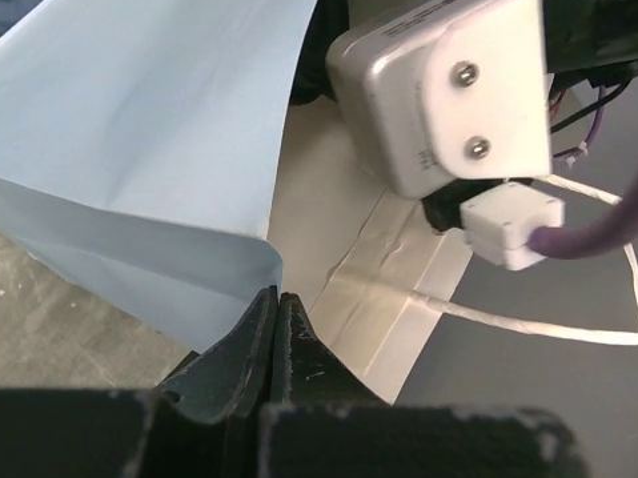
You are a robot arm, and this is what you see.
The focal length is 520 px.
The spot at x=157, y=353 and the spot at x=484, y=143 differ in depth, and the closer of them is the spot at x=484, y=143.
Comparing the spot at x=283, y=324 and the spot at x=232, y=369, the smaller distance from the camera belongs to the spot at x=232, y=369.
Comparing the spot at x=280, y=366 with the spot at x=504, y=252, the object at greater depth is the spot at x=504, y=252.
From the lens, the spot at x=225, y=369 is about 3.5 inches away.
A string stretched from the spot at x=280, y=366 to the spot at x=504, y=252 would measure 2.6 inches.
